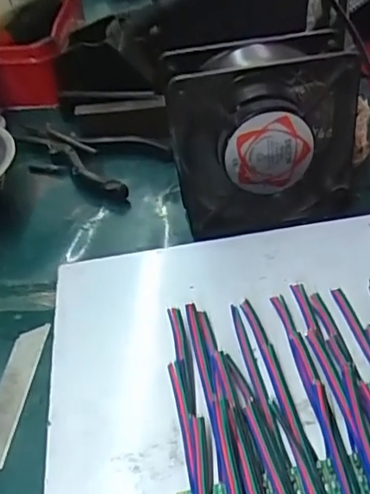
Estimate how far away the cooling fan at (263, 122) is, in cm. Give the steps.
Edges: (263, 39), (263, 230)
True size: about 13.2 cm
Size in the image = 230 - 39 = 191 px
Focal length: about 550 px
Distance from the camera = focal length * true size / size in the image = 550 * 13.2 / 191 = 38.0 cm
